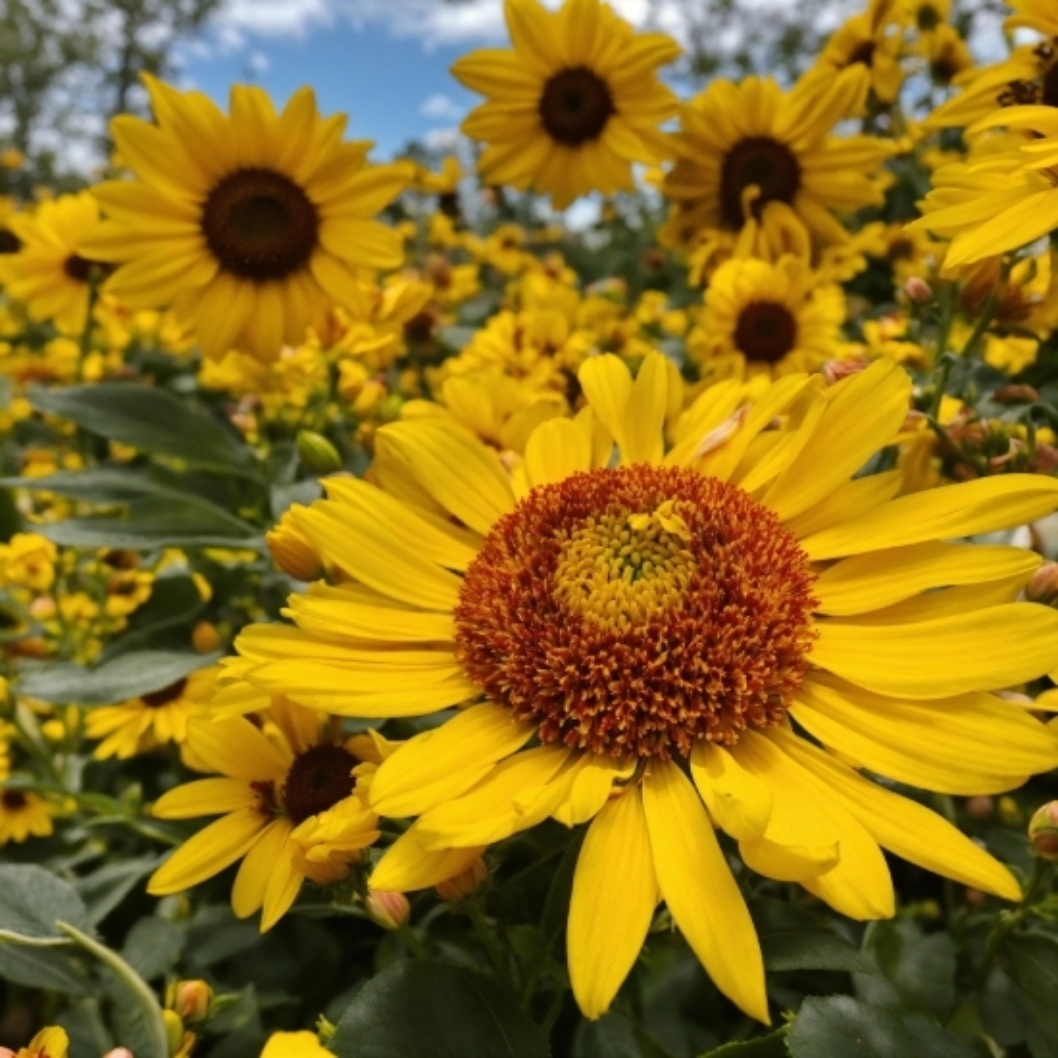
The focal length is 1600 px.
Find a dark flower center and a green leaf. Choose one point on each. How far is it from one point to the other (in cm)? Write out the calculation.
Dark flower center: pixel (260, 224), depth ≈ 50.2 cm
Green leaf: pixel (149, 424), depth ≈ 50.0 cm
Gap in the image plane ≈ 7.2 cm
Depth gap = 50.2 − 50.0 = 0.2 cm
Total distance = √(gap in the image plane² + depth gap²) = √(7.2² + 0.2²) = 7.2 cm
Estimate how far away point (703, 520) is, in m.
0.362
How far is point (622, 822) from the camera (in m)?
0.314
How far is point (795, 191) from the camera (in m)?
0.565
